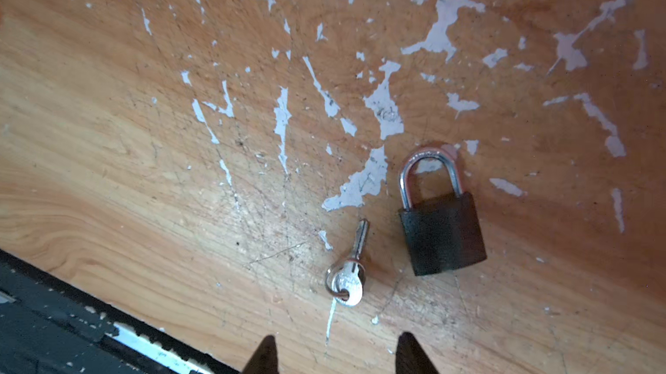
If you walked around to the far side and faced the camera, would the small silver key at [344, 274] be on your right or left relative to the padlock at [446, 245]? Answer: right
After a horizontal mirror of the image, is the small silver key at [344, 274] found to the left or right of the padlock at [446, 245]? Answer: right
